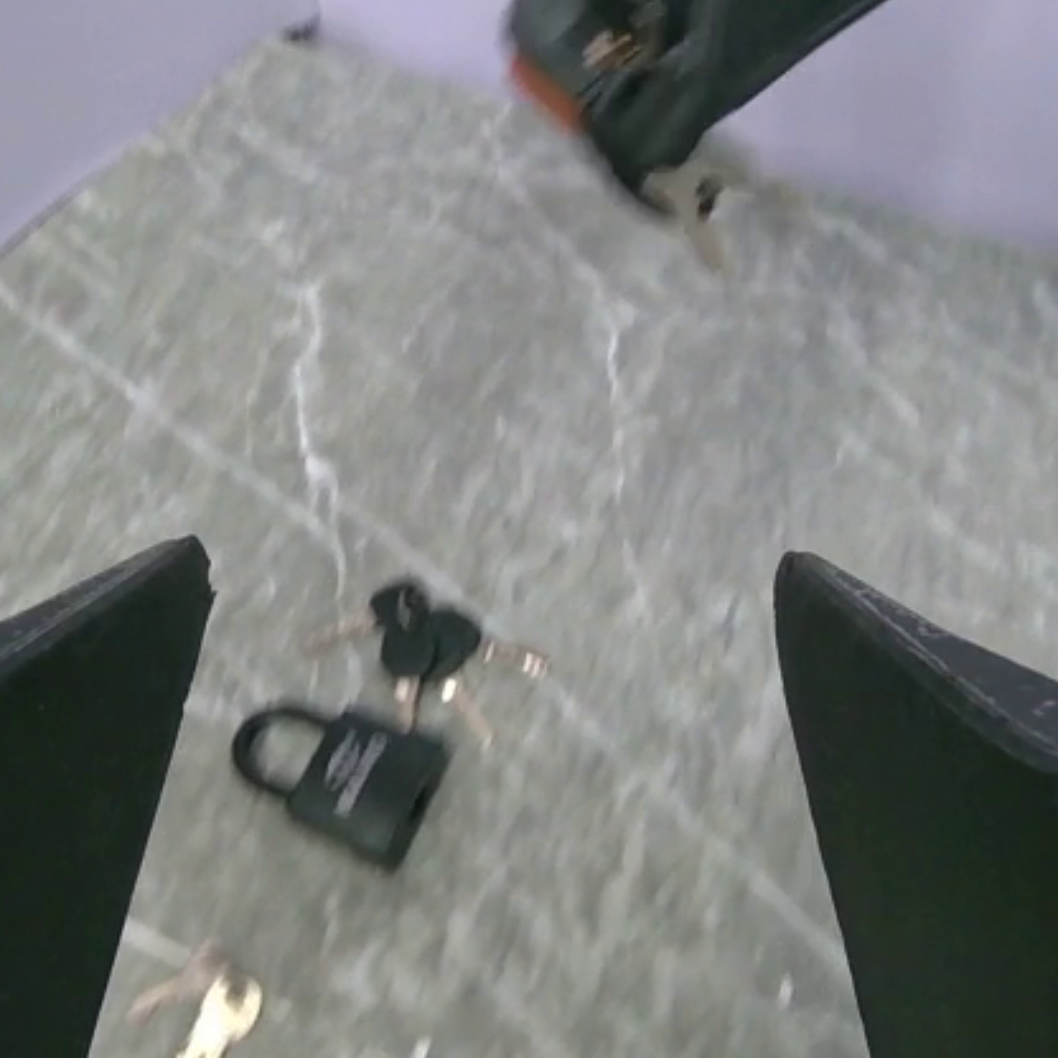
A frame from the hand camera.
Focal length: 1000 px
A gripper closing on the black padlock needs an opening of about 4.9 centimetres.
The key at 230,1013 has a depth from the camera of 37.3 centimetres.
